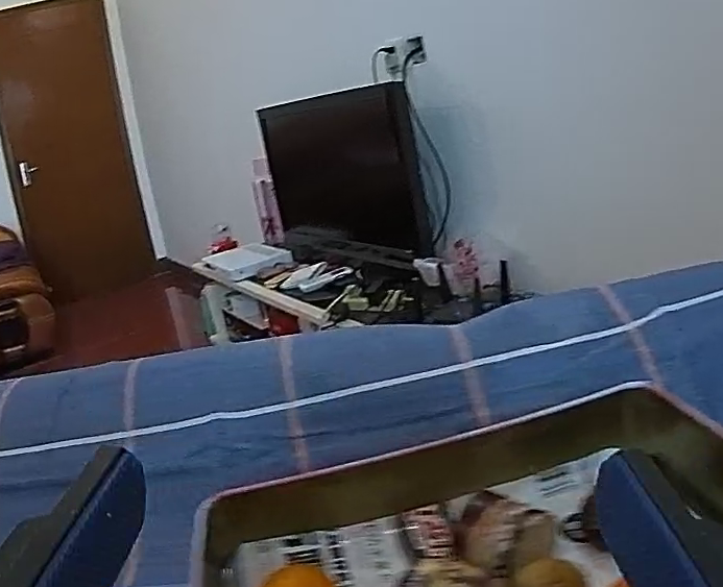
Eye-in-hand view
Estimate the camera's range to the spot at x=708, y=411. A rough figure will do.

about 11 inches

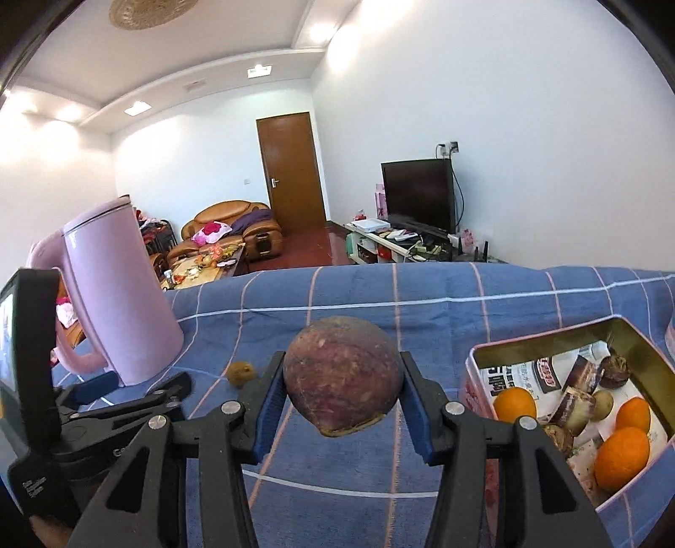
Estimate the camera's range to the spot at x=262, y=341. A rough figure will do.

about 11 inches

